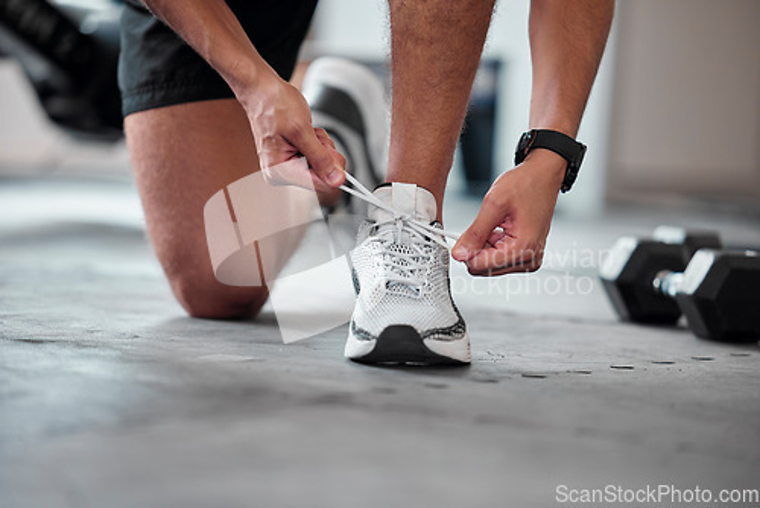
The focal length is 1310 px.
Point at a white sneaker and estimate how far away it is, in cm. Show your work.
Pixel: (403, 285)
Edge pixels: (394, 184), (411, 362)
Size in pixels = sqrt((411 - 394)^2 + (362 - 184)^2) = 179 px
Actual size: about 16.2 cm
Distance from the camera = focal length * actual size / size in pixels = 1310 * 16.2 / 179 = 118.6 cm
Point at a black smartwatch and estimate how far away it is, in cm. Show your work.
Pixel: (555, 146)
Edge pixels: (522, 136), (579, 163)
Size in pixels = sqrt((579 - 522)^2 + (163 - 136)^2) = 63 px
Actual size: about 5.9 cm
Distance from the camera = focal length * actual size / size in pixels = 1310 * 5.9 / 63 = 122.7 cm
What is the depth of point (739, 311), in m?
1.42
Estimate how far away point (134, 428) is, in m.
0.97
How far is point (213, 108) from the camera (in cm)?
143.4
